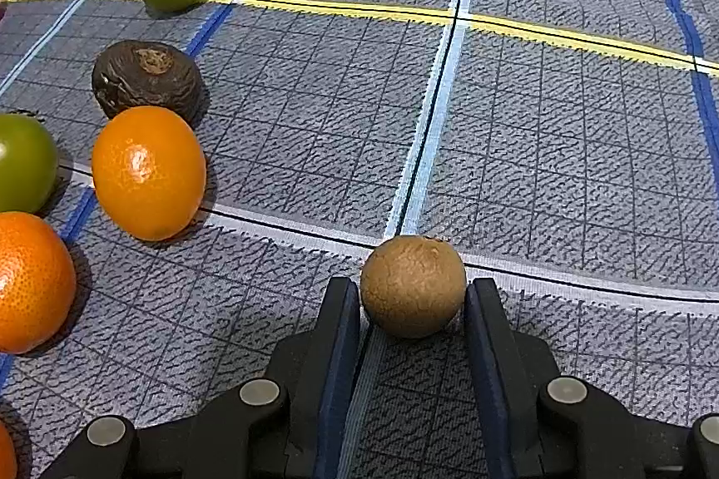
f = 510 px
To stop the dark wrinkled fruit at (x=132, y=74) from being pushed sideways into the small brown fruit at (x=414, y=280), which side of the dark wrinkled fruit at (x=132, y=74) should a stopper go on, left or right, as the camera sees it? Right
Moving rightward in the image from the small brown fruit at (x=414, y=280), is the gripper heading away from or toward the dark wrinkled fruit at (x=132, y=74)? Away from
